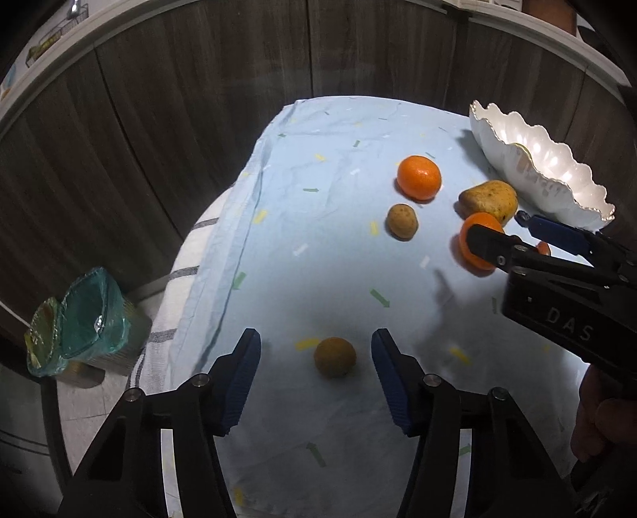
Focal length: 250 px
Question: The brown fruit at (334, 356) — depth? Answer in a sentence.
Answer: From the lens, the brown fruit at (334, 356) is about 4.8 in away.

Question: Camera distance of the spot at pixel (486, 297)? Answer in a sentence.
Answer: From the lens, the spot at pixel (486, 297) is about 6.0 in away.

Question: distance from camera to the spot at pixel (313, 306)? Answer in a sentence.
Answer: Along the camera's viewing axis, the spot at pixel (313, 306) is 6.2 in out.

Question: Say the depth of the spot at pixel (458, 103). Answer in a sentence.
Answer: The estimated depth of the spot at pixel (458, 103) from the camera is 19.7 in.

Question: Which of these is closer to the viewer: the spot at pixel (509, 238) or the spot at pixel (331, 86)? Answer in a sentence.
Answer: The spot at pixel (509, 238) and the spot at pixel (331, 86) differ in depth, and the closer of them is the spot at pixel (509, 238).

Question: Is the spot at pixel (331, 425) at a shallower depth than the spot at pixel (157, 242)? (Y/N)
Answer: Y

